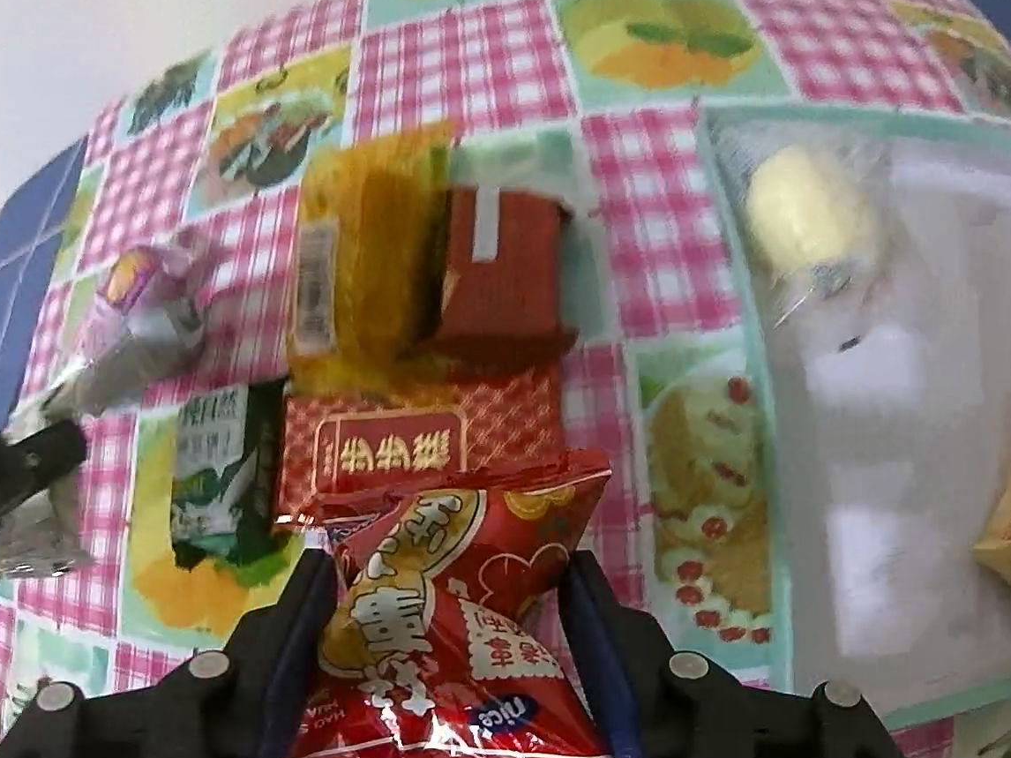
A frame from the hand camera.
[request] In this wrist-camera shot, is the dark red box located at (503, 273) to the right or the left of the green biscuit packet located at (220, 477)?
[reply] right
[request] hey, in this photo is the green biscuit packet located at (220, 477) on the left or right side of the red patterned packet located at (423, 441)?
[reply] left
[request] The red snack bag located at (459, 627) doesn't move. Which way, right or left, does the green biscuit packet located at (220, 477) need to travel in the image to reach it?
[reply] right
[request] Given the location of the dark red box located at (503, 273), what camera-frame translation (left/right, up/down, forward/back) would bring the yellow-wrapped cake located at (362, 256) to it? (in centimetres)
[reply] 4.9 to the right, 0.6 down and 0.3 forward
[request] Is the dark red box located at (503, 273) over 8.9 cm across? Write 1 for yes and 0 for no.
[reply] 0
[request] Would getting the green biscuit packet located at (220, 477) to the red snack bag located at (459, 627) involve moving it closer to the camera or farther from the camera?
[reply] closer
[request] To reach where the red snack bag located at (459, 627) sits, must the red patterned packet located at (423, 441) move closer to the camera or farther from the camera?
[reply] closer
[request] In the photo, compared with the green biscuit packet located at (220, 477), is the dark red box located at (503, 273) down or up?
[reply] up
